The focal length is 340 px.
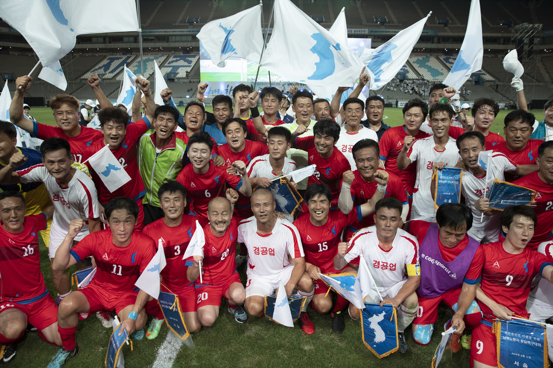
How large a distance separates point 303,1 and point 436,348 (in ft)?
188

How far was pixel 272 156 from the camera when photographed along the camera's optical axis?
4152mm

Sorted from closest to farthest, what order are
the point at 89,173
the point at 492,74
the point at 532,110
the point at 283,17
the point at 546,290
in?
the point at 546,290, the point at 89,173, the point at 283,17, the point at 532,110, the point at 492,74

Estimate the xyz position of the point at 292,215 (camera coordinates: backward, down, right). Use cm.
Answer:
(-420, 38, 19)

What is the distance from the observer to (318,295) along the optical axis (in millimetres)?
3611

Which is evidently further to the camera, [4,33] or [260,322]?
[4,33]

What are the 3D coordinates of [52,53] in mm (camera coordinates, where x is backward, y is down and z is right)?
(-3791, -1455, -2506)

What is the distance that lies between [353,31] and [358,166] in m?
47.2

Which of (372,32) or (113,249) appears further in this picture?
(372,32)

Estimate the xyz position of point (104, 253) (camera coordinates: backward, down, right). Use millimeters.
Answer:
(-3299, 673, -1671)

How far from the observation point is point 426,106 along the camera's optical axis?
4848 mm

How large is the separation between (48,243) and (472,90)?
45085 mm

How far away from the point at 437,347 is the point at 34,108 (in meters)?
38.6

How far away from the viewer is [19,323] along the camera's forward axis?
3.07 m

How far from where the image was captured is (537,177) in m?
3.56

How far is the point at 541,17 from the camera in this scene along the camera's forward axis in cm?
4688

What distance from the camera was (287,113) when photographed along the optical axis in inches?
352

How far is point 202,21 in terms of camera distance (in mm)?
49188

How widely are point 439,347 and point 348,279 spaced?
879 mm

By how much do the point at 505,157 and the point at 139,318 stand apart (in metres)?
4.21

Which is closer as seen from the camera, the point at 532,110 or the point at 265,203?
the point at 265,203

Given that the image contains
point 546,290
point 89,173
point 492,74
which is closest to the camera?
point 546,290

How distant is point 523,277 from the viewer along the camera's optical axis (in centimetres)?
306
